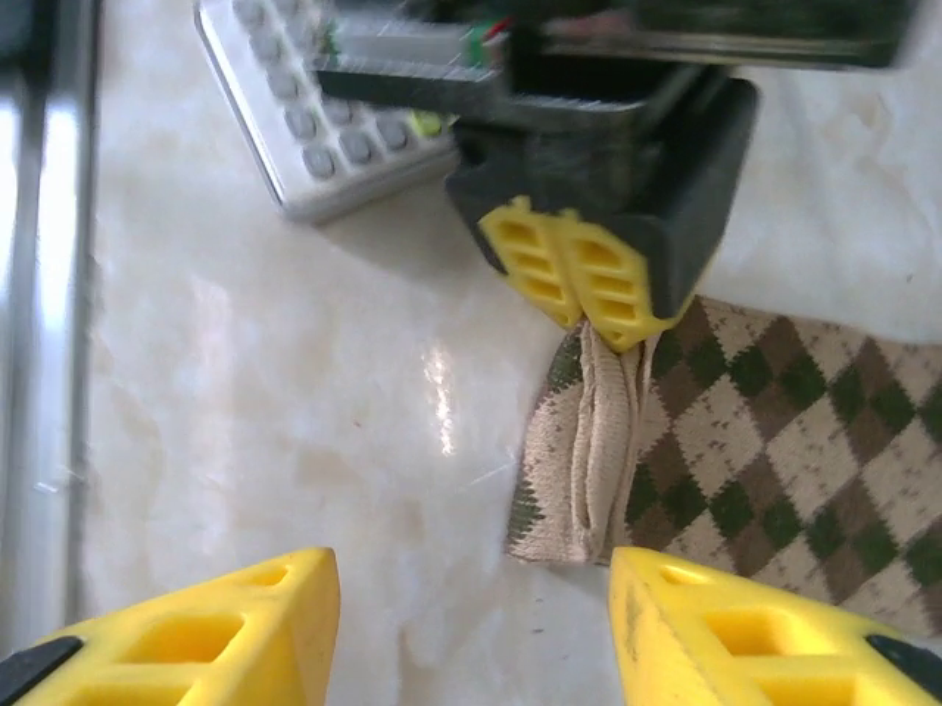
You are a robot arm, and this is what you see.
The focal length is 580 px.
(1) the move, not forward, that aims the claw at the calculator at pixel x=331, y=155?
A: 4.1cm right; 5.3cm up B: 4.1cm left; 5.3cm up C: 4.1cm right; 5.3cm down D: 4.1cm left; 5.3cm down
Solution: B
(2) How far forward until the jaws are level with the calculator at pixel x=331, y=155?
A: 10.9cm B: 5.9cm
Solution: A
